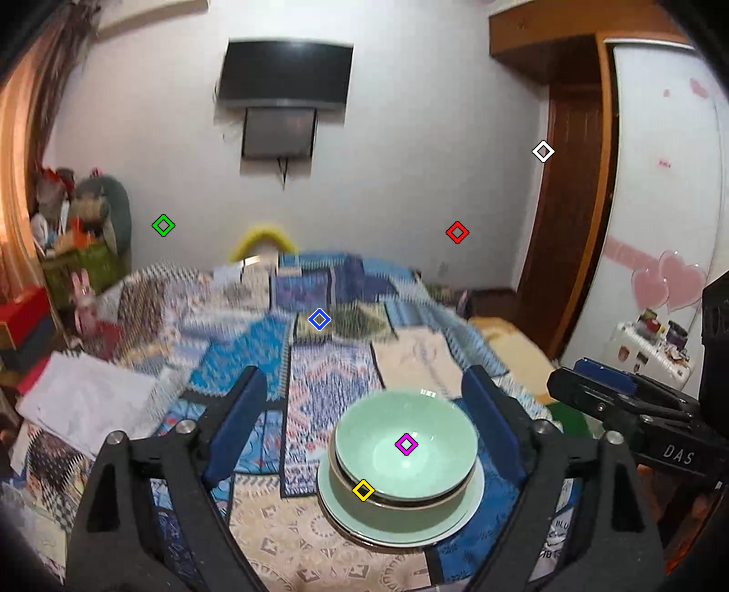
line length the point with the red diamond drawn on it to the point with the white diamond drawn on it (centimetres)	115.4
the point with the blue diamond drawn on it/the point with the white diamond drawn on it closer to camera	point with the blue diamond drawn on it
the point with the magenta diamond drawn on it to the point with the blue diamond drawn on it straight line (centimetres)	41.2
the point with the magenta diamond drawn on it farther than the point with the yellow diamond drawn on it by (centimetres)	8.4
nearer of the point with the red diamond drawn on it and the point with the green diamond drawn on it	point with the green diamond drawn on it
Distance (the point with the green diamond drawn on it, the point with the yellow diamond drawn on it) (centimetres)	173.3
